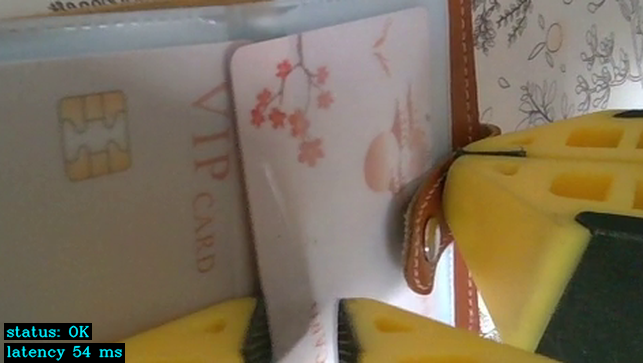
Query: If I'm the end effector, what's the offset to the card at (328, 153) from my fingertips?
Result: 0.5cm to the right, 2.6cm up and 1.3cm forward.
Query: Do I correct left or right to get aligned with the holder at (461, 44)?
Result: Looks like right.
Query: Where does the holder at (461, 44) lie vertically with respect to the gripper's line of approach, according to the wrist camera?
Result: A correction of 3.5cm up.
